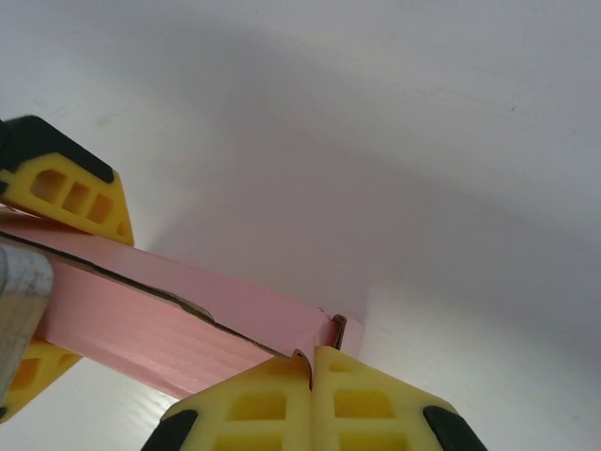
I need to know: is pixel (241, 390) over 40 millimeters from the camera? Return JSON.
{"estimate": true}

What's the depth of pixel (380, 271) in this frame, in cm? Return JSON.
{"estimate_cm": 20.3}

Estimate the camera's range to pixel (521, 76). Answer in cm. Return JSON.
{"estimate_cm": 21.0}

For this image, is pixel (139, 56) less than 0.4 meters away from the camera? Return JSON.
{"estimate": true}

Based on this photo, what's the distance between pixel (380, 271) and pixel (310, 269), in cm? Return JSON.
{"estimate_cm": 4.0}

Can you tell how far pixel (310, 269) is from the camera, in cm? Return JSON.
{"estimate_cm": 21.3}

